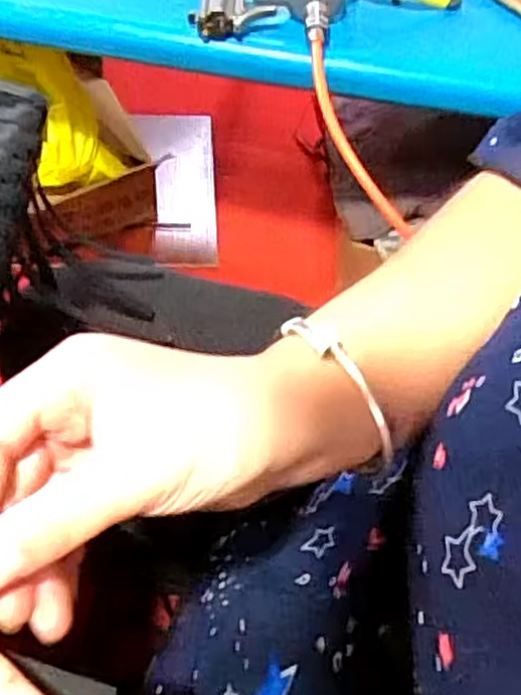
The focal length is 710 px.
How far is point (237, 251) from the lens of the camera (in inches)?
47.38

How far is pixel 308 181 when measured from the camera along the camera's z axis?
1307 millimetres

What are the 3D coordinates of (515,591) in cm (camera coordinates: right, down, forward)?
(6.4, 6.1, 19.0)

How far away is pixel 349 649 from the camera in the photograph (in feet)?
0.94

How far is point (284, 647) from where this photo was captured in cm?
31.4

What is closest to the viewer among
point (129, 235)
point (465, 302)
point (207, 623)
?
point (465, 302)

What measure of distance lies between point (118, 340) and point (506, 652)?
5.91 inches

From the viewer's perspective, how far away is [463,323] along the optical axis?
291mm

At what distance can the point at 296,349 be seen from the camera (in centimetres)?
26.7

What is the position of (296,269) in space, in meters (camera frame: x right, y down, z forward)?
(0.060, -0.138, 1.226)

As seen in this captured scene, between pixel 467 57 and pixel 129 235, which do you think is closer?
pixel 467 57

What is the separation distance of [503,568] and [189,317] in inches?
11.44

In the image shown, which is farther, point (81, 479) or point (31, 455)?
point (31, 455)

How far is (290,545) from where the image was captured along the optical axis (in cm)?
35.7

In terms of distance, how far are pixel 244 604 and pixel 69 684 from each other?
155 millimetres

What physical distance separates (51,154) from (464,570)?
915 millimetres

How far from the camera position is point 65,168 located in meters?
1.00

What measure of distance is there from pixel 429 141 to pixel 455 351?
2.654ft

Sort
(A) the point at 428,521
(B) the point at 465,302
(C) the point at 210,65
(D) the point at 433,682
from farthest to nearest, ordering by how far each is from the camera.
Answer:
1. (C) the point at 210,65
2. (B) the point at 465,302
3. (A) the point at 428,521
4. (D) the point at 433,682

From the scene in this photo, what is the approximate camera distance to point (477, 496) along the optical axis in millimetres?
213

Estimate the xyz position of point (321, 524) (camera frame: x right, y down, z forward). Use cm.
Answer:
(2.8, 8.3, 34.7)

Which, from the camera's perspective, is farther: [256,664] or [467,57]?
[467,57]

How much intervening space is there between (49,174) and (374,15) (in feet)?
1.71
